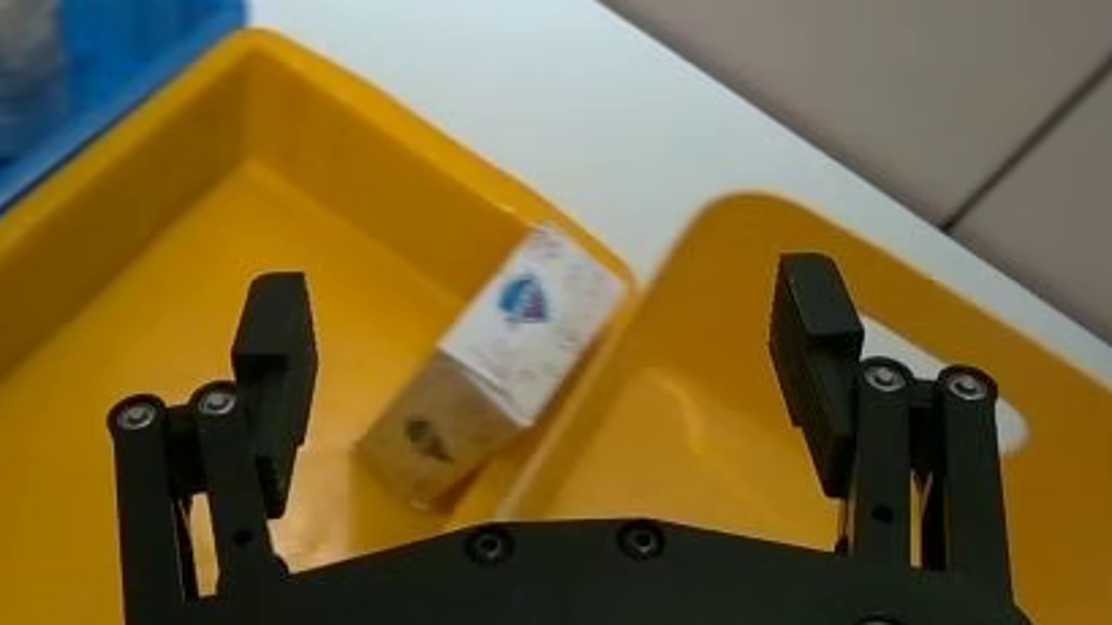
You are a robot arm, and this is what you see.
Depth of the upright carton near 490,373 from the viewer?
29.7 centimeters

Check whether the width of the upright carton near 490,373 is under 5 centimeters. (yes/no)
yes

